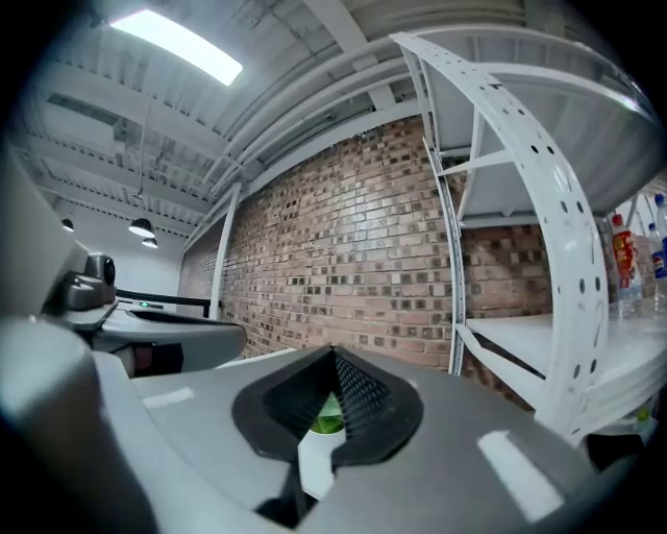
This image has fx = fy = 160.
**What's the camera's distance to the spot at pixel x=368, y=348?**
Approx. 70.1 centimetres

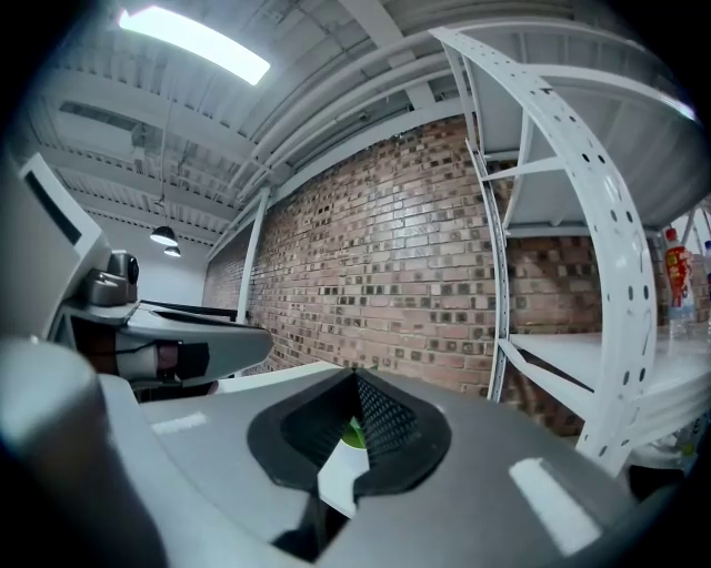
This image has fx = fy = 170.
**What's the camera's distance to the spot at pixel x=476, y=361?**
Approx. 54.6 centimetres

